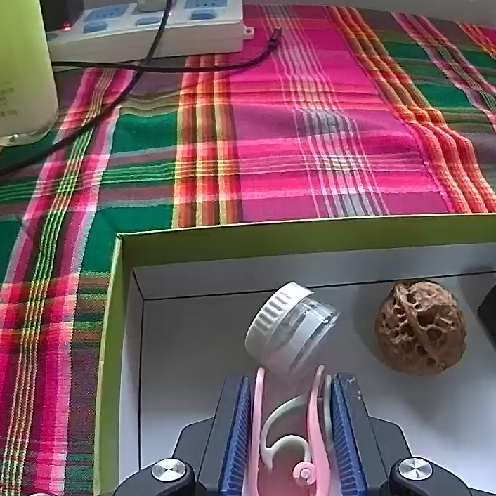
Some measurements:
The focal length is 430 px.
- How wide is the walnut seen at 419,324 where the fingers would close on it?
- 2.9 centimeters
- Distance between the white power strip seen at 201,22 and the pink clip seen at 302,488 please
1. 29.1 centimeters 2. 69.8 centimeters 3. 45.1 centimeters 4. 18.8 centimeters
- 1
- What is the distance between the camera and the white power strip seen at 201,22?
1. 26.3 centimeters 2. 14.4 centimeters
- 1
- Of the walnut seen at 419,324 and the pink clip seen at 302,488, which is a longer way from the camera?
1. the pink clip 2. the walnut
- 2
